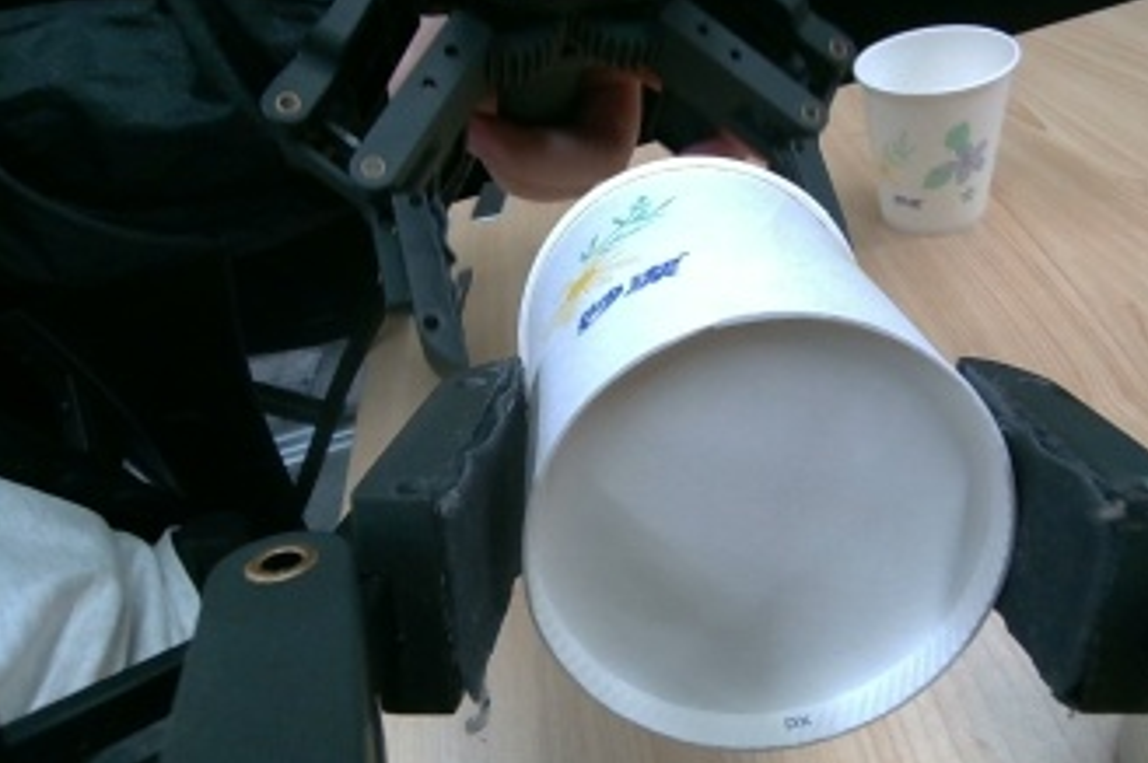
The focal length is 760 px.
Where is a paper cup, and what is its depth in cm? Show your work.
Location: (768, 516)
Opposite edges: (533, 458), (1002, 444)
Size in pixels = √((1002 - 533)² + (458 - 444)²) = 469 px
Physical size ≈ 4.9 cm
Distance = focal length · physical size / size in pixels = 760 · 4.9 / 469 = 7.9 cm
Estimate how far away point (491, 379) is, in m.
0.091
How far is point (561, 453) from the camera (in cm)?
7.8
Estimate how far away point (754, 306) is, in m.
0.073
